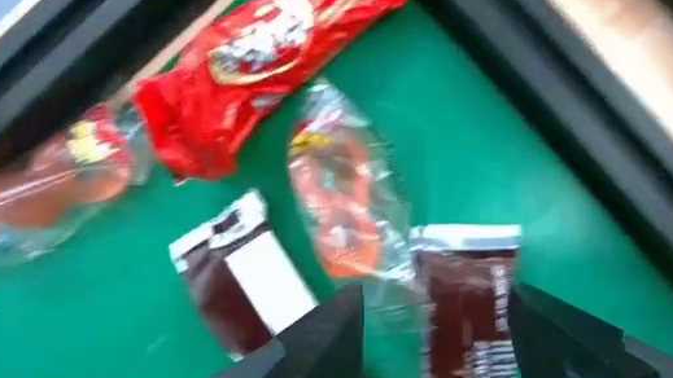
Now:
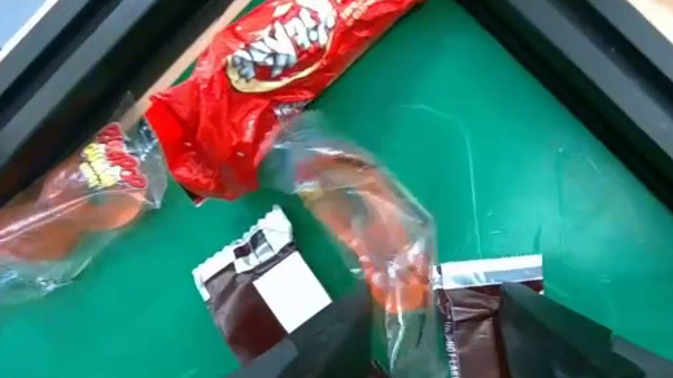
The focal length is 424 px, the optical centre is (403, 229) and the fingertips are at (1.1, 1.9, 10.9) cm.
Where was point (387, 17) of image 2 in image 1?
[361, 22]
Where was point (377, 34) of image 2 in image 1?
[352, 37]
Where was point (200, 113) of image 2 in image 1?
[183, 100]
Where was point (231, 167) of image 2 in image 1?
[212, 151]
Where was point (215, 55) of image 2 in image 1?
[199, 48]
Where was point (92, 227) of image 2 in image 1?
[79, 198]
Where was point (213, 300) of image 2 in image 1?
[189, 272]
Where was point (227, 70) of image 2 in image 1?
[210, 63]
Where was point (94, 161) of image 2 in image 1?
[82, 137]
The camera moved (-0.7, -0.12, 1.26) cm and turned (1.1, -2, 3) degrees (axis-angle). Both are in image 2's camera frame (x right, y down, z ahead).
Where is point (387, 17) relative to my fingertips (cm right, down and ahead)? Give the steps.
Same point in image 1: (361, 22)
Lens distortion: small
Corrected for the turn = (361, 22) rotated by (-1.1, 2, -3) degrees = (366, 35)
Parallax in x = 366 - 387 = -21 px
Pixels from centre = 366 - 403 = -37 px
Depth = (focal length * move right - pixels from centre * move ahead) / parallax = (424 * (-0.7) - (-37) * 1.26) / (-21) = (-296.8 - (-46.62)) / (-21) = -250.18 / (-21) = 11.9 cm
Right of the camera = (x - centre x) * depth / focal length = (387 - 403) * 11.9 / 424 = -0.4 cm
Down from the camera = (y - centre y) * depth / focal length = (17 - 229) * 11.9 / 424 = -6.0 cm
From the fingertips = (right, down, depth) - fingertips = (-0.4, -6.0, 11.9) - (1.1, 1.9, 10.9) = (-1.5, -7.9, 1.0) cm
Would closing now pinch that exact spot? no
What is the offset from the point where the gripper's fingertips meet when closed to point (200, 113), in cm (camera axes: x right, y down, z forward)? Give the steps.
Same point in image 1: (183, 100)
Lens distortion: small
Corrected for the turn = (183, 100) rotated by (-1.1, 2, -3) degrees = (197, 122)
Parallax in y = 122 - 113 = 9 px, too small to triangulate
Depth ≈ 10.2 cm
Right of the camera = (x - centre x) * depth / focal length = (200 - 403) * 10.2 / 424 = -4.9 cm
Down from the camera = (y - centre y) * depth / focal length = (113 - 229) * 10.2 / 424 = -2.8 cm
From the fingertips = (right, down, depth) - fingertips = (-4.9, -2.8, 10.2) - (1.1, 1.9, 10.9) = (-6.0, -4.7, -0.7) cm
Would closing now pinch that exact spot? no
